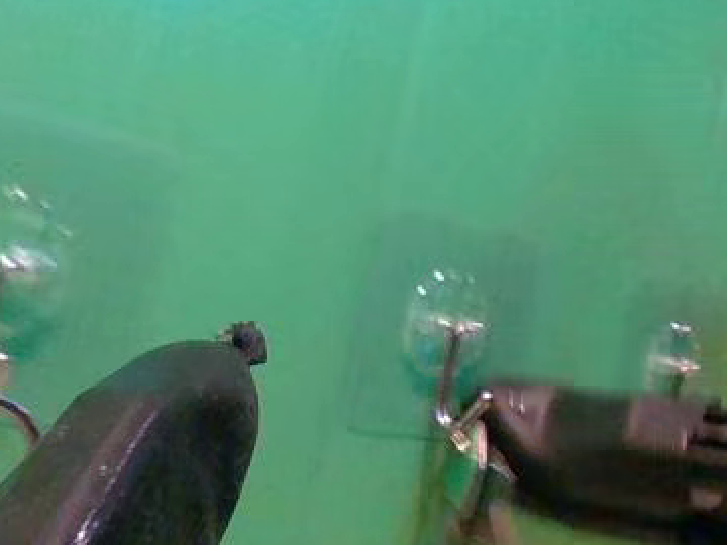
**Question:** Determine the distance from point <600, 273> to point <681, 225>. In millimetres, please.
**Answer:** 39 millimetres.

**Question:** Which is the far one, point <600, 273> or point <73, 313>?
**Answer:** Point <600, 273>.

**Question:** what is distance between point <202, 19> and point <550, 340>
In millimetres, please.
**Answer:** 128 millimetres.

**Question:** From this vantage point, how far off is point <542, 59>, in millimetres?
**Answer:** 221 millimetres.

**Question:** How far is point <505, 81> from where the picture was taken, in millimetres?
**Answer:** 215 millimetres.

**Question:** How far is point <681, 225> from where the picture was taken, in millimetres?
**Answer:** 259 millimetres.

**Question:** Would point <550, 340> be more than 400 millimetres from the camera in this shot?
**Answer:** No.

**Question:** How far does point <202, 19> lie from the point of view of this shot, in millimetres?
**Answer:** 172 millimetres.

